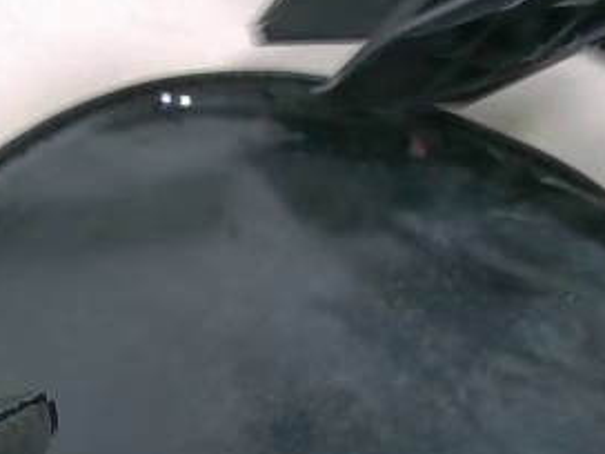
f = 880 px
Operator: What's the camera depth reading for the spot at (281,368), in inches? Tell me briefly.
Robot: Measured from the camera, the spot at (281,368) is 6.7 inches away.
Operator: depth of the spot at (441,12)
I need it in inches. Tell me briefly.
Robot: The range from the camera to the spot at (441,12) is 7.5 inches.
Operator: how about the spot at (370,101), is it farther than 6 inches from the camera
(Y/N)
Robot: Y.
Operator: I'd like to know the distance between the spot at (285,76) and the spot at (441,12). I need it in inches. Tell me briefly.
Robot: Between the spot at (285,76) and the spot at (441,12), the distance is 2.4 inches.
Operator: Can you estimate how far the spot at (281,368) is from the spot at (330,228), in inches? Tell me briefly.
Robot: Measured in 3D, the distance from the spot at (330,228) to the spot at (281,368) is 1.9 inches.
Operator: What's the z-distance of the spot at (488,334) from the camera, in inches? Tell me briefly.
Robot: The spot at (488,334) is at a depth of 7.4 inches.
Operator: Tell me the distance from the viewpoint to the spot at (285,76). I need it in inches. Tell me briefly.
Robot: The estimated depth of the spot at (285,76) from the camera is 9.6 inches.
